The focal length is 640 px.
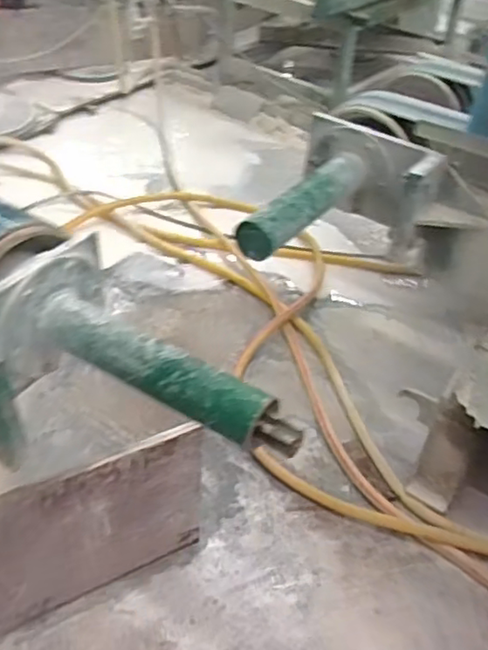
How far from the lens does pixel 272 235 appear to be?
1.211m

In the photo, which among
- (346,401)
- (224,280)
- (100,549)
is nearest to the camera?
(100,549)

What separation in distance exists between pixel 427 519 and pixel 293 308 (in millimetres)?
789

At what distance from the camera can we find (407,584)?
4.552 feet

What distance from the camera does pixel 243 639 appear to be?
4.317 ft

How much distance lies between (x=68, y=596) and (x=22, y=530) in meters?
0.258

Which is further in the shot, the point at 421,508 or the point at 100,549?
the point at 421,508

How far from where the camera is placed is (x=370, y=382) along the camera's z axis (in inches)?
71.34

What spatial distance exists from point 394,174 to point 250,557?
0.936m

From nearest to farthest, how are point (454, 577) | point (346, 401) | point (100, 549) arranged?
point (100, 549) < point (454, 577) < point (346, 401)

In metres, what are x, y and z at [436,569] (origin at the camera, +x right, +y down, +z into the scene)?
(0.430, 0.547, 1.425)

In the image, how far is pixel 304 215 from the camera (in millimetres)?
1298

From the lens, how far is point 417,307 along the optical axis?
7.249ft

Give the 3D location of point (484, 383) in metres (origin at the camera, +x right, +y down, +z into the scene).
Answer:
(0.537, 0.130, 1.412)

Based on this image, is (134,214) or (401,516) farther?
(134,214)

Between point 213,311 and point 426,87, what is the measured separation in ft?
3.058

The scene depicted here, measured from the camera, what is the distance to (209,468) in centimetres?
162.5

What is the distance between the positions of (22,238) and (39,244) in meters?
0.029

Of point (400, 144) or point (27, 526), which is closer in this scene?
point (27, 526)

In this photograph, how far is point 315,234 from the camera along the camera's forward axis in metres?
2.367

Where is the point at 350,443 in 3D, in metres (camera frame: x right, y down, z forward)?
(0.284, 0.316, 1.697)

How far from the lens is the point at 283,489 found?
1613 millimetres

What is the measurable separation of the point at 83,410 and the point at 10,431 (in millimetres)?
849
